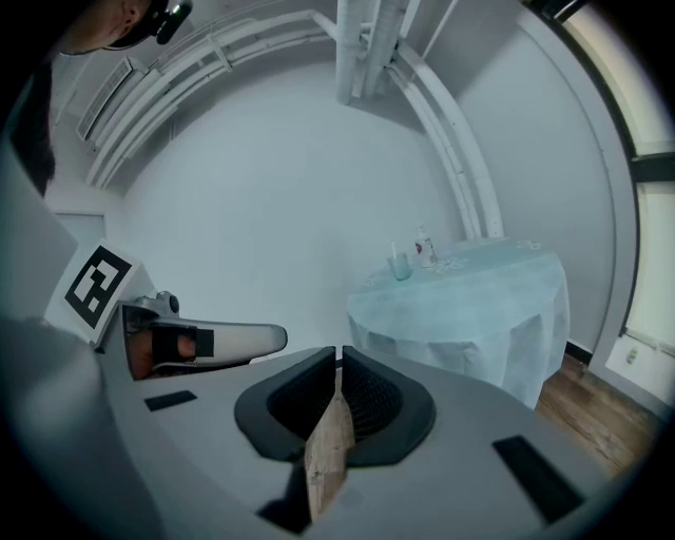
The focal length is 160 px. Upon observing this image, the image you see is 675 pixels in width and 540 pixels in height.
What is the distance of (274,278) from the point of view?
1112 millimetres

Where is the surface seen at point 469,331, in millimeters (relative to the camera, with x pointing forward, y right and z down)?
(233, 242, 117)

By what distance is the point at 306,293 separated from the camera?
44.41 inches

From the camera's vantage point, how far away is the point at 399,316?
39.0 cm

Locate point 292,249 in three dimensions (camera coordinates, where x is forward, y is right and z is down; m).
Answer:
(1.079, -0.319, -0.133)

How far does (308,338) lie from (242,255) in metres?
0.810

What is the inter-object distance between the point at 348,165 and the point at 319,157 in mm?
215

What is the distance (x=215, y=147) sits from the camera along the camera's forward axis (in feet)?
3.070

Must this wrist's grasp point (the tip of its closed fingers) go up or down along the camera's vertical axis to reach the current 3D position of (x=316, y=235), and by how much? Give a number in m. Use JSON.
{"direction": "up", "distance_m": 0.277}

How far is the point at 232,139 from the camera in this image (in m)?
0.934

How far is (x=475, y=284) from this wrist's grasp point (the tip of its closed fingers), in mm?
460

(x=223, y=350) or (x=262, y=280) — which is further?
(x=262, y=280)

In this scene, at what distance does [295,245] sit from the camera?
3.524 feet

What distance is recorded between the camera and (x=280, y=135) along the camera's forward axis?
94.9 centimetres

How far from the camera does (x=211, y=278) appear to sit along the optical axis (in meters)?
1.112

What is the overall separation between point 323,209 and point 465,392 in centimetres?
110.5

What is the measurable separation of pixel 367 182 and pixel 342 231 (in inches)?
15.19

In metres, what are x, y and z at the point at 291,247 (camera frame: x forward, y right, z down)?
(1.076, -0.326, -0.147)

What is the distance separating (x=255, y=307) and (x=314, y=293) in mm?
492

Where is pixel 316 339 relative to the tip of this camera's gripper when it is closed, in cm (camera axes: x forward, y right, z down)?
(107.5, -16.2, 50.0)

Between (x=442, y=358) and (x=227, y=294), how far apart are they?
1.411 meters

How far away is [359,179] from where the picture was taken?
1.011m

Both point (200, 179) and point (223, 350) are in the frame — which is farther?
point (200, 179)

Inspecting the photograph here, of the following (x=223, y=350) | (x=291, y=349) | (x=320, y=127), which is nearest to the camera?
(x=223, y=350)

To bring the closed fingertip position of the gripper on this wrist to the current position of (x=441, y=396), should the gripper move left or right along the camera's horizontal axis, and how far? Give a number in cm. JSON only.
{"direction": "right", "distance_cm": 4.5}

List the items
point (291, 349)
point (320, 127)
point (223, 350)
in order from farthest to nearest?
point (291, 349), point (320, 127), point (223, 350)

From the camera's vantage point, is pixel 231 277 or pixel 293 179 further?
pixel 231 277
